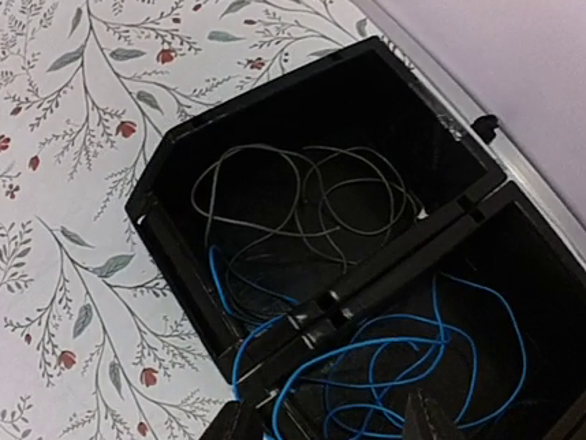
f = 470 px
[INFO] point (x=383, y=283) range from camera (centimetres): 20.5
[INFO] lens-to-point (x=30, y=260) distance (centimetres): 27.6
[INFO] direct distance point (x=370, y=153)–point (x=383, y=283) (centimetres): 13.7
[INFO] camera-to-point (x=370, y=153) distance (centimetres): 31.9
